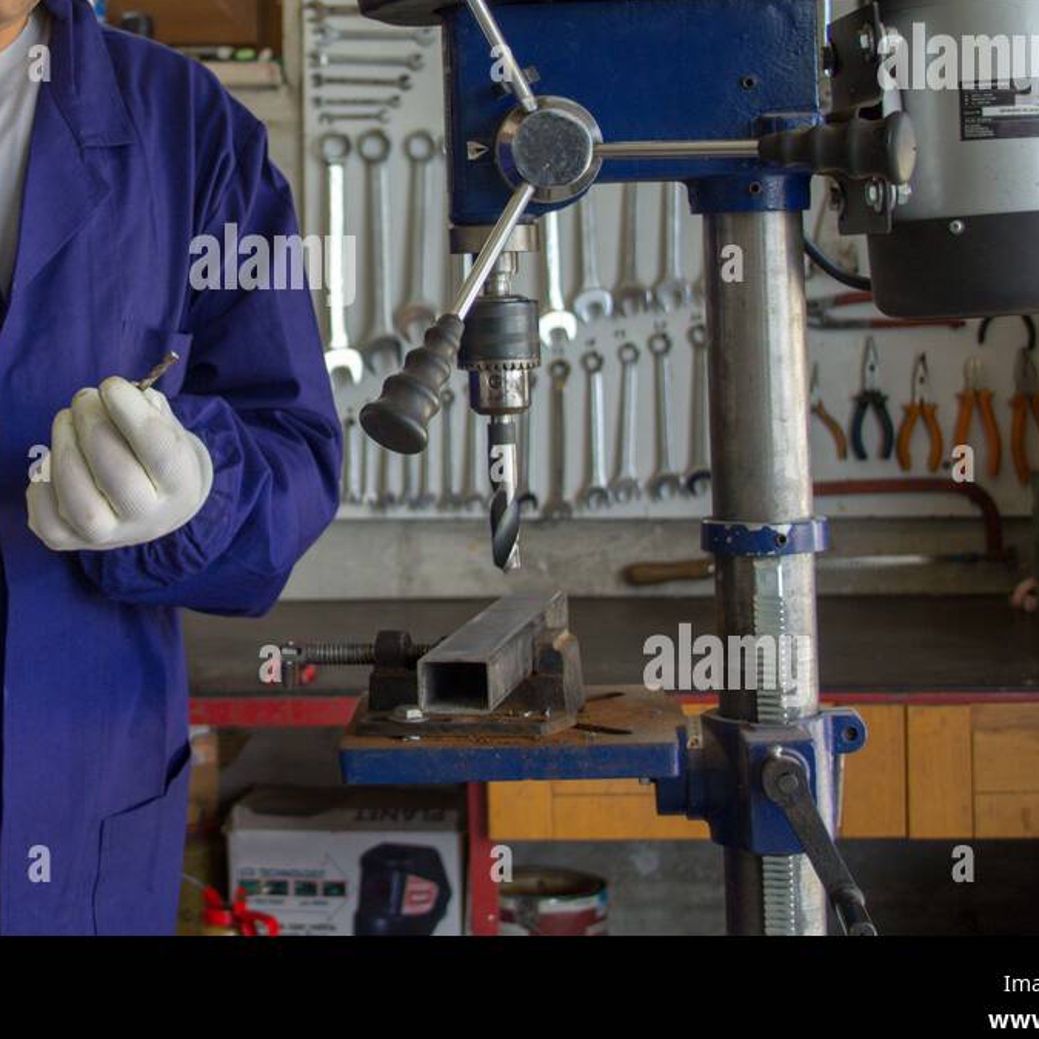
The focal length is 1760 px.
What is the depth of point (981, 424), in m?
3.031
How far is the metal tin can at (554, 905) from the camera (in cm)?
287.9
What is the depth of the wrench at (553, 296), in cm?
305.1
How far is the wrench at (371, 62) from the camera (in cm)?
307.6
